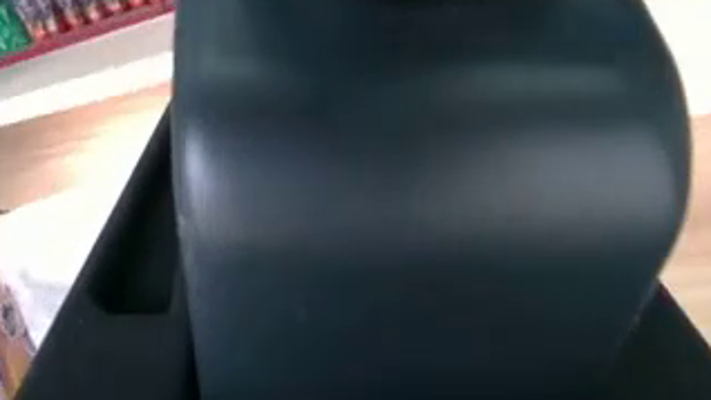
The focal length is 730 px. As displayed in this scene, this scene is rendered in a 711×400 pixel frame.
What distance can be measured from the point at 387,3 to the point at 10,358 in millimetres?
371

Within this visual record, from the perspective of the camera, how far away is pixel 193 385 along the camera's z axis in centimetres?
7.7

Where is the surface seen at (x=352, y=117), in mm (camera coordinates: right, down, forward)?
(0, -6, 54)

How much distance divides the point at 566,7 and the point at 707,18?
20.11 inches

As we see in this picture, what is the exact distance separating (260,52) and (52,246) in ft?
1.501

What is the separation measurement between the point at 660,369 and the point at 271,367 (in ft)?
0.139

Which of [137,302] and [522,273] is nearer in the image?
[522,273]

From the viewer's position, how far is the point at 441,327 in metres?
0.064

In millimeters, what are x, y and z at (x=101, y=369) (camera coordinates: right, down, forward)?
(-26, 18, 77)

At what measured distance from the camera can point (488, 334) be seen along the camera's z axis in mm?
65

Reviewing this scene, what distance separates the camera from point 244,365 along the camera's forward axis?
6.6 centimetres

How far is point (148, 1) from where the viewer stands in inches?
73.83

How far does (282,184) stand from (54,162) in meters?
0.750

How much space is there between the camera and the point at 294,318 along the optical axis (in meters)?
0.062

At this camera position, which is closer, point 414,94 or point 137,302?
point 414,94

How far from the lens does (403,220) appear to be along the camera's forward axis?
0.184 ft

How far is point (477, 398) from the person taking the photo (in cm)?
7.2

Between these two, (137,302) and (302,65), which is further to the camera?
(137,302)

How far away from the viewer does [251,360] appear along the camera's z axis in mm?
66

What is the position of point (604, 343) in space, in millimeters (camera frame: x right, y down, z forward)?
(21, 12, 68)
